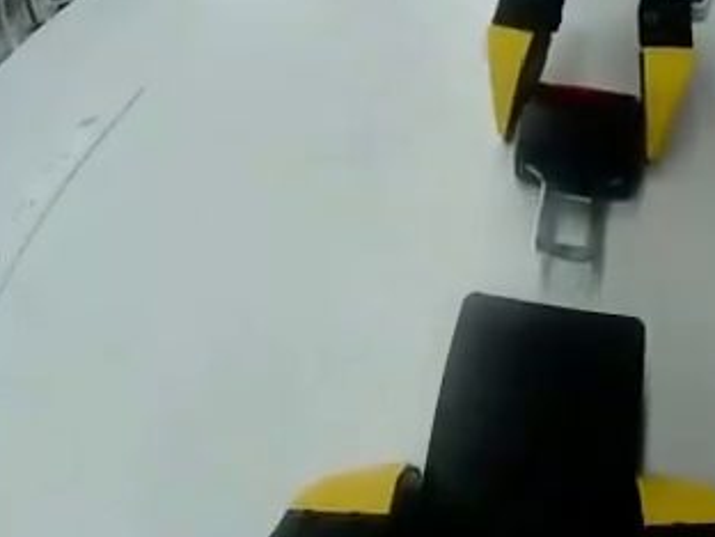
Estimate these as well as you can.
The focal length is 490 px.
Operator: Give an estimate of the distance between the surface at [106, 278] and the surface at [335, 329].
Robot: ~12.5 centimetres
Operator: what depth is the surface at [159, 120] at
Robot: ~28.5 centimetres
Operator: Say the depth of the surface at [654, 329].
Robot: ~13.4 centimetres
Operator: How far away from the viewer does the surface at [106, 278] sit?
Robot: ~21.1 centimetres
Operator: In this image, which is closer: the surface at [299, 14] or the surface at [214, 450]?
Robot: The surface at [214, 450]
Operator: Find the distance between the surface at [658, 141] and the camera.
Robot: ~15.7 centimetres
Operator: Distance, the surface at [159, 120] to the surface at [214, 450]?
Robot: ~21.7 centimetres
